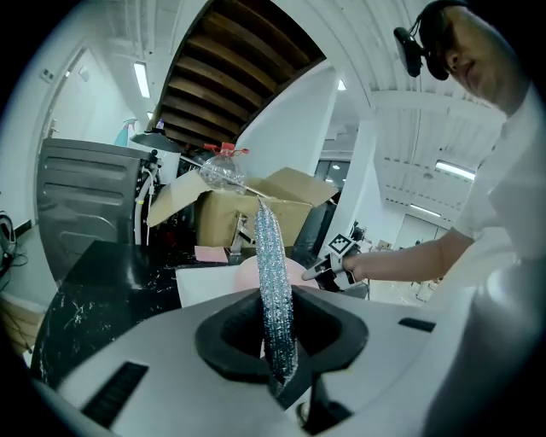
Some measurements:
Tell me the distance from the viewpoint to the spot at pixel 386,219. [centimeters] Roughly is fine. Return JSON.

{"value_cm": 425}

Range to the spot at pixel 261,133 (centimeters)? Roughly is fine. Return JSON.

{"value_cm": 161}

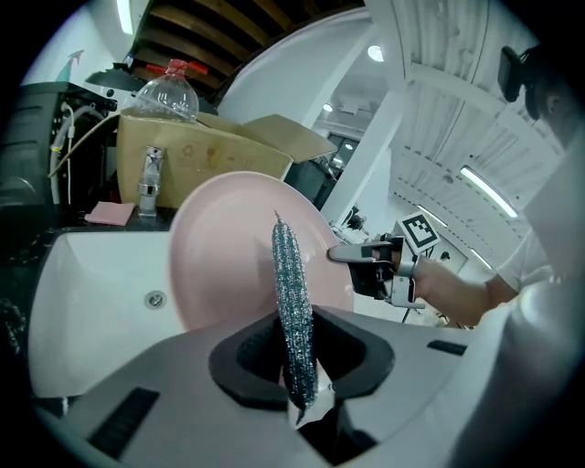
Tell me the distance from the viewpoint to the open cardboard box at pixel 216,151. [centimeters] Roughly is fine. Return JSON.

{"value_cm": 32}

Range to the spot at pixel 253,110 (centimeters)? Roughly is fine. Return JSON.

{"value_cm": 92}

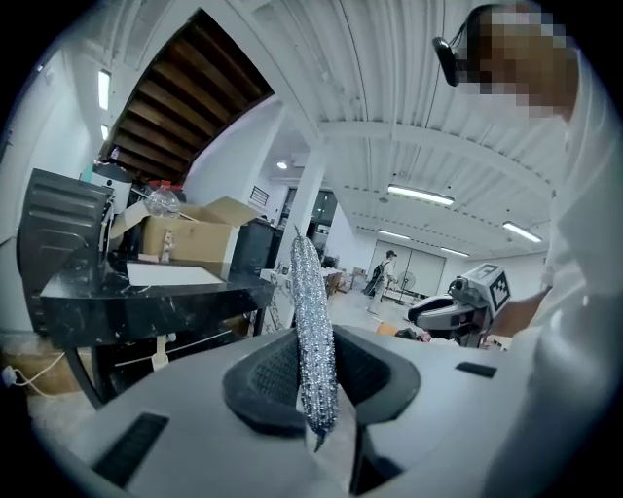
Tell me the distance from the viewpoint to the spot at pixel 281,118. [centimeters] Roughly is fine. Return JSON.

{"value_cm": 134}

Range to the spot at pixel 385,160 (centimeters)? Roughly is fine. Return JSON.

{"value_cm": 207}

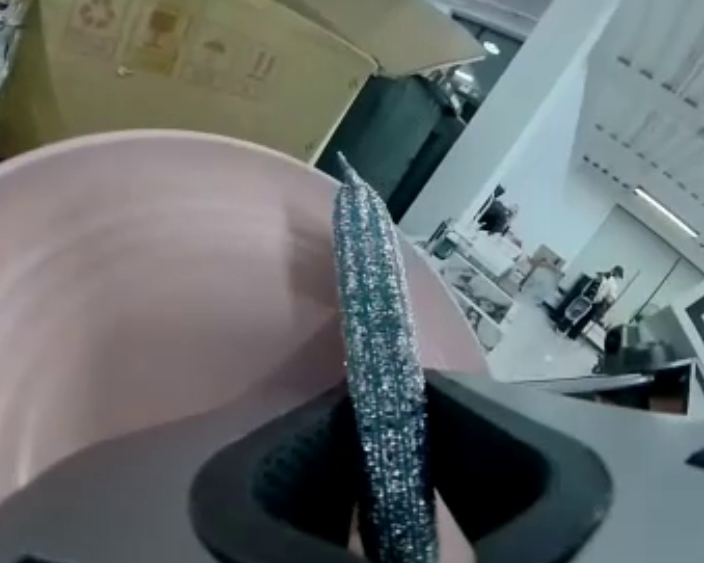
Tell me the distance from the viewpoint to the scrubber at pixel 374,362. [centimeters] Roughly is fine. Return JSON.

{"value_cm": 9}

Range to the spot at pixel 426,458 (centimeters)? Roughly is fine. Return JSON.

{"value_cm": 9}

